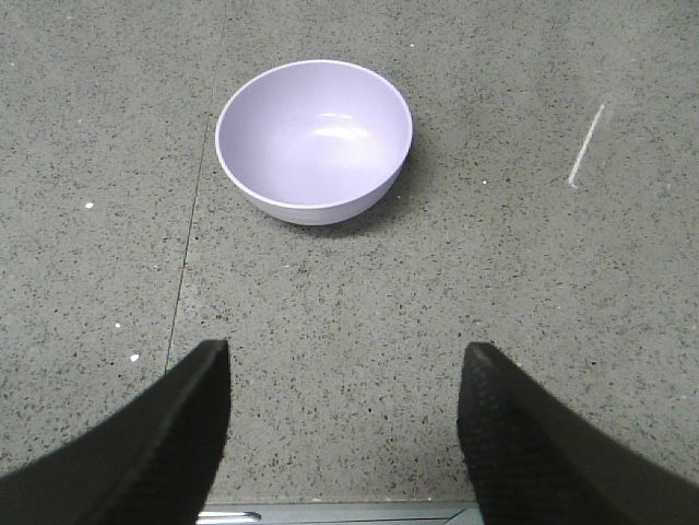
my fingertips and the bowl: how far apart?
12.6 inches
